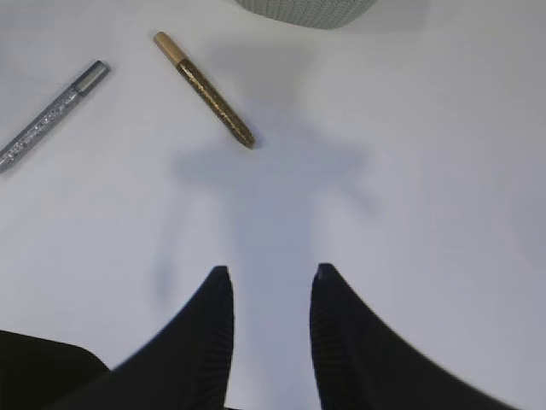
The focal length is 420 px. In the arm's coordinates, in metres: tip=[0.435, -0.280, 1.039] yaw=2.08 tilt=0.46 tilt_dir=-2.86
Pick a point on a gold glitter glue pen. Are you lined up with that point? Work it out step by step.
Gold glitter glue pen: at (175, 55)
Going straight down, the gripper lands at: (233, 224)
Offset right in the image ≈ -0.050 m
Offset up in the image ≈ 0.149 m
Image right, in the arm's axes = (cos(yaw), sin(yaw)) = (cos(2.08), sin(2.08)) = (-0.487, 0.873)
Image up, in the arm's axes = (-sin(yaw), cos(yaw)) = (-0.873, -0.487)
Move = offset right · image right + offset up · image up = -0.050 · (-0.487, 0.873) + 0.149 · (-0.873, -0.487) = (-0.106, -0.116) m
New position = tip + move = (0.435, -0.280) + (-0.106, -0.116) = (0.329, -0.396) m
Distance to move = √((-0.106)² + (-0.116)²) = 0.157 m
Lined up (within 0.02 m)? 0.157 ≥ 0.02, so no
